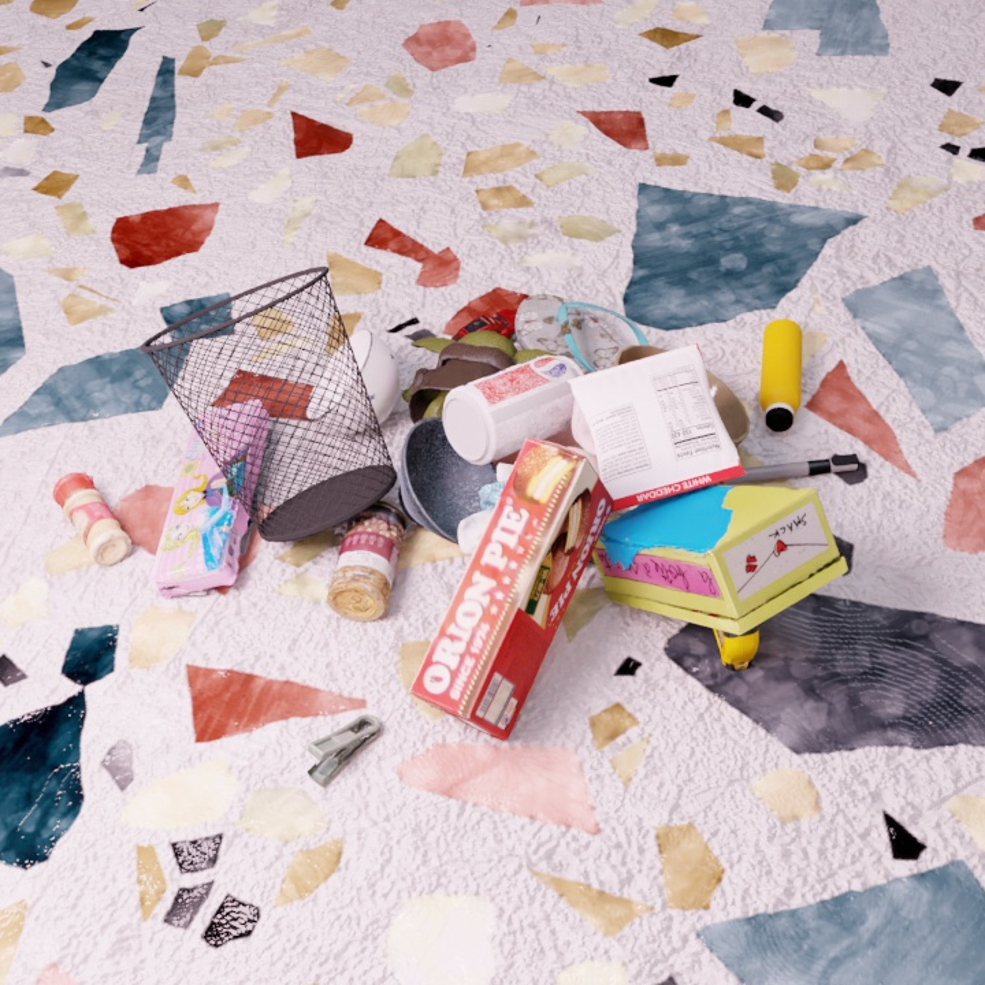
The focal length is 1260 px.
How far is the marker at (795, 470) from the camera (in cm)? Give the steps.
Opposite edges: (729, 480), (865, 479)
Actual size across the view ≈ 13.7 cm
Size in the image = √((865 − 729)² + (480 − 479)²) = 136 px
Depth = focal length × actual size / size in the image = 1260 × 13.7 / 136 = 126.9 cm
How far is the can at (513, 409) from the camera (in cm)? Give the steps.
Opposite edges: (443, 429), (583, 374)
Actual size across the view ≈ 14.8 cm
Size in the image = √((583 − 443)² + (429 − 374)²) = 150 px
Depth = focal length × actual size / size in the image = 1260 × 14.8 / 150 = 124.3 cm
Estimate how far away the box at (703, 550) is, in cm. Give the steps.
Opposite edges: (603, 587), (828, 524)
Actual size across the view ≈ 20.3 cm
Size in the image = √((828 − 603)² + (587 − 524)²) = 234 px
Depth = focal length × actual size / size in the image = 1260 × 20.3 / 234 = 109.3 cm
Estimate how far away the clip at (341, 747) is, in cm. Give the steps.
Opposite edges: (310, 778), (374, 715)
Actual size across the view ≈ 7.6 cm
Size in the image = √((374 − 310)² + (778 − 715)²) = 90 px
Depth = focal length × actual size / size in the image = 1260 × 7.6 / 90 = 106.4 cm
